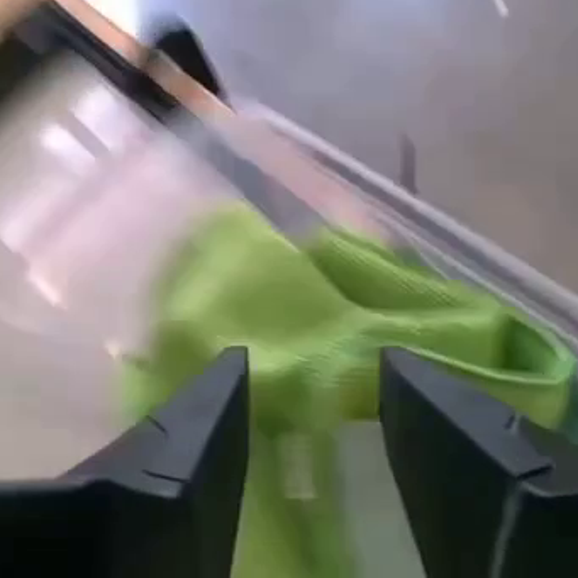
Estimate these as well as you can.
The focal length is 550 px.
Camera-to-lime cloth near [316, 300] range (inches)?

8.0 in

